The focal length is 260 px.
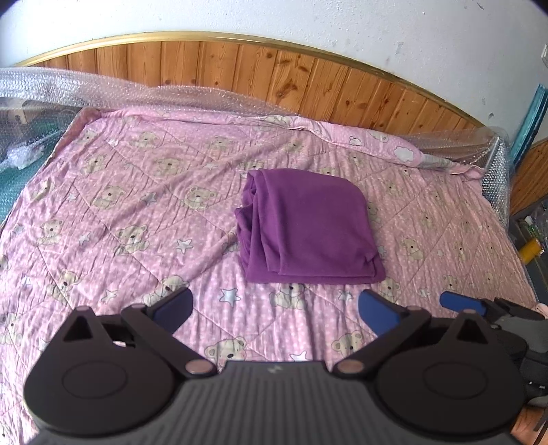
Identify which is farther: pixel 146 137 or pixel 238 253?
pixel 146 137

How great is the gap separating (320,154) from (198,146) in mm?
292

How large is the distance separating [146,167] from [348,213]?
397 millimetres

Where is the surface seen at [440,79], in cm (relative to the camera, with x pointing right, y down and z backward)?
(49.5, -46.0, -54.2)

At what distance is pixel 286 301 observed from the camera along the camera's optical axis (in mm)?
349

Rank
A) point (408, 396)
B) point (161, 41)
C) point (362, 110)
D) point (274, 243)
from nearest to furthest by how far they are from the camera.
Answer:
point (408, 396)
point (274, 243)
point (161, 41)
point (362, 110)

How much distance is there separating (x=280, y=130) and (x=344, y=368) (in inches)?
25.06

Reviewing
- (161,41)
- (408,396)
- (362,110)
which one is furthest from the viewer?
(362,110)

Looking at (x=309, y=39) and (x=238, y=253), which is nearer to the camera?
(x=238, y=253)

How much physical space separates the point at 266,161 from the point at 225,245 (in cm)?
23.8

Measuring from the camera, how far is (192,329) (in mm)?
297

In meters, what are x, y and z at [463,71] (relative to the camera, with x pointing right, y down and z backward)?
(0.579, -0.497, -0.503)

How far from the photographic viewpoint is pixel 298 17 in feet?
1.404

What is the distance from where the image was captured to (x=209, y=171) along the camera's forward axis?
1.554 ft

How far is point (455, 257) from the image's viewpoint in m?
0.490

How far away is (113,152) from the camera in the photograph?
1.526ft

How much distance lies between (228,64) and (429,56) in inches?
21.70

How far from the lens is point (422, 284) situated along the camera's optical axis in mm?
420

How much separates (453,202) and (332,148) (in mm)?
412

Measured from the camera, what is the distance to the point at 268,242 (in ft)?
1.182

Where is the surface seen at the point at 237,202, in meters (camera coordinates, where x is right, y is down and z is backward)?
(-0.068, -0.054, -0.449)

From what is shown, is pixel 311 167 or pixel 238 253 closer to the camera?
pixel 238 253

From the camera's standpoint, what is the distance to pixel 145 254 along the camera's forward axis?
0.345 m
